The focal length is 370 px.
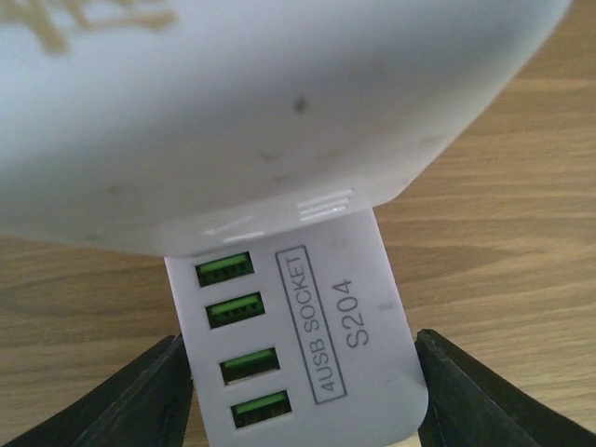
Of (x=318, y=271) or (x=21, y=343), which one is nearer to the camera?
(x=318, y=271)

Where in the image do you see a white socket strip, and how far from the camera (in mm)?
(358, 349), 80 mm

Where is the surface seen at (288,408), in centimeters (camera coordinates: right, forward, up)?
(-0.2, 7.9, -3.9)

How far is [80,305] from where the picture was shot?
10.7cm

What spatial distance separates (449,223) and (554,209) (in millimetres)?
36

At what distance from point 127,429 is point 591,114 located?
6.35 inches

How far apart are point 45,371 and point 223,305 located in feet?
0.21

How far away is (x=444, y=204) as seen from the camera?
0.12 meters

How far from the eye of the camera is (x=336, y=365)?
0.08 metres

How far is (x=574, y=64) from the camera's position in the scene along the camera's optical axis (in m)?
0.13

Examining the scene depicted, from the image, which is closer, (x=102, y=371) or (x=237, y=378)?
(x=237, y=378)

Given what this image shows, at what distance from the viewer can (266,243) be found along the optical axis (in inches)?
3.34

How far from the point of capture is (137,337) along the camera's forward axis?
0.350 feet

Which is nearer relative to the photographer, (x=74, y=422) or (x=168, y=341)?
(x=74, y=422)

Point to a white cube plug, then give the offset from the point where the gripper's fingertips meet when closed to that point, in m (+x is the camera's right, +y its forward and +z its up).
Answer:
(321, 317), offset (0.005, -0.013, 0.014)

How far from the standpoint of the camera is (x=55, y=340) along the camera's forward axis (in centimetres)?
10.6

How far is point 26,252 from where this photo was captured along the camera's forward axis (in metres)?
0.11

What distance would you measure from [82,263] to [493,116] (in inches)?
5.48

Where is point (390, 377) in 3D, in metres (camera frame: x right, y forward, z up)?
(0.020, 0.079, -0.033)
